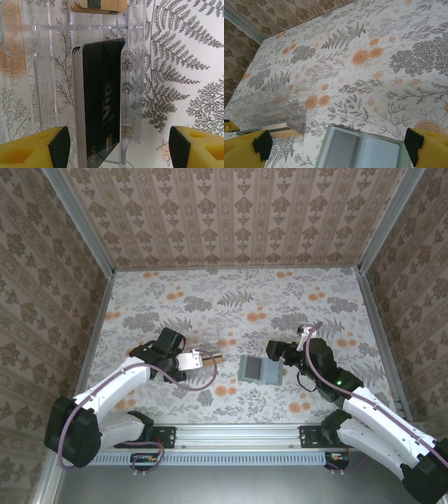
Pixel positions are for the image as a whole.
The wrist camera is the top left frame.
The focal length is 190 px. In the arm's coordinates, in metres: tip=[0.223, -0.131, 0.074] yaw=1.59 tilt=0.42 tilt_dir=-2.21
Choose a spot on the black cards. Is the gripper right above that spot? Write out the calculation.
Black cards: pixel (100, 105)
Where the gripper would land: (143, 96)
Error right in the picture ≈ -0.019 m
Error up in the picture ≈ 0.005 m (as if seen from straight overhead; perspective puts the point's pixel below the landing spot)
Picture right, in the arm's axes = (cos(yaw), sin(yaw)) = (cos(1.59), sin(1.59)) = (-0.019, 1.000)
Picture up, in the arm's axes = (-sin(yaw), cos(yaw)) = (-1.000, -0.019)
Move = error right × picture right + error up × picture up = -0.019 × (-0.019, 1.000) + 0.005 × (-1.000, -0.019) = (-0.005, -0.019) m
Target = tip + move = (0.223, -0.131) + (-0.005, -0.019) = (0.218, -0.150) m
Distance to move = √((-0.005)² + (-0.019)²) = 0.01965 m
Lined up (within 0.02 m)? 0.01965 < 0.02, so yes
